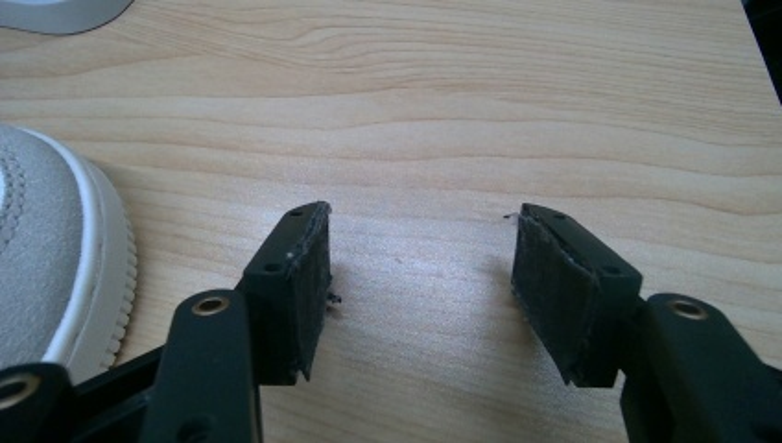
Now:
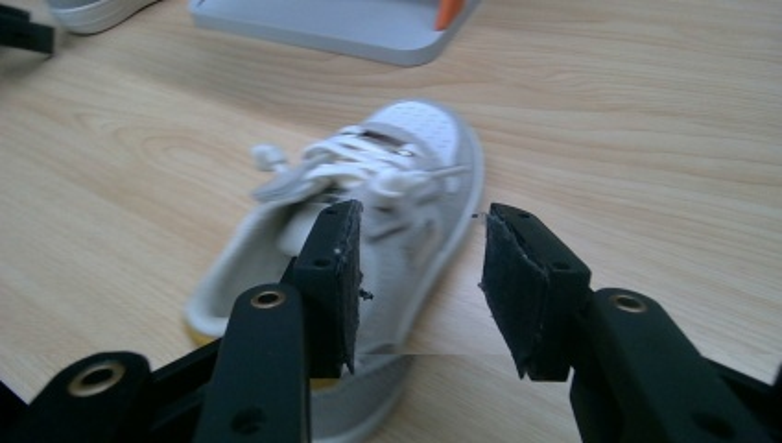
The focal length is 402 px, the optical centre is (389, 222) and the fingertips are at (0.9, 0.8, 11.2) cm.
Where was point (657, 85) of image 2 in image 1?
[452, 41]
